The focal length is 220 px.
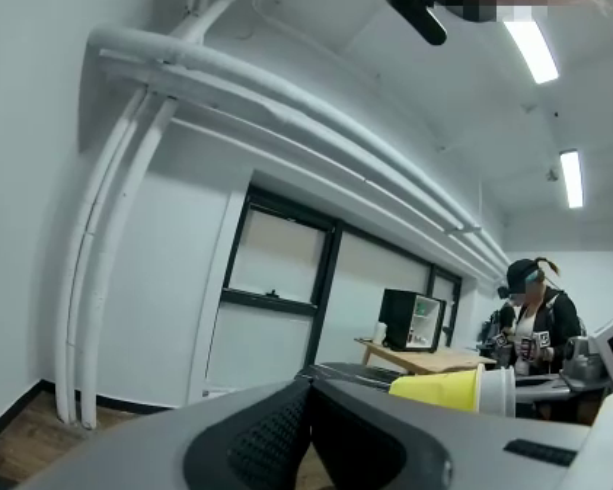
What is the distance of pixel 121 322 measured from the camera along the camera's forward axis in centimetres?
101.9

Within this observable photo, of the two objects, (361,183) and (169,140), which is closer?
(169,140)

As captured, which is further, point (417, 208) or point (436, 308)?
point (417, 208)

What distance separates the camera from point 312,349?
184.5 centimetres

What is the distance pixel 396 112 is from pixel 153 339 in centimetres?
303.4

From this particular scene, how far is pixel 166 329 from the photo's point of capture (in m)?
1.14

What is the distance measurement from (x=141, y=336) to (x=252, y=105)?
152.3cm

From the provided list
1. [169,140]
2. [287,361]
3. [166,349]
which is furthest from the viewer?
[287,361]

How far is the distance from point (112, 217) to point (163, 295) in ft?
1.76

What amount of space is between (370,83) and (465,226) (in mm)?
1766

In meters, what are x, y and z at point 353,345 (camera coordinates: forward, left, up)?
(2.120, -0.495, -1.049)

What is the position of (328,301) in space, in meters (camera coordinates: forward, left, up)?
(2.018, -0.208, -0.536)

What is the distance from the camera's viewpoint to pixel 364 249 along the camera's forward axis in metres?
2.29

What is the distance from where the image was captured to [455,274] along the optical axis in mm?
3098

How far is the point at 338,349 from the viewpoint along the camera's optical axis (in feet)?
6.67

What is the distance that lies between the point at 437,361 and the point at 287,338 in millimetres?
1248

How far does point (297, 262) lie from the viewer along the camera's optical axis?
195.3 centimetres

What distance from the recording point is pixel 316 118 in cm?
118.4

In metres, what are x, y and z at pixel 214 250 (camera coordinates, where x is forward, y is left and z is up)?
(1.336, 0.583, -0.029)

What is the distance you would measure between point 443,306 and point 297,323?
1.34m

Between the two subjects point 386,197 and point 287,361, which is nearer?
point 287,361

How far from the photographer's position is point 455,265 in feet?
8.84

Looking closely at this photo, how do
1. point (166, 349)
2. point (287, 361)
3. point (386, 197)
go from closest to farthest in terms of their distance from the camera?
point (166, 349), point (287, 361), point (386, 197)
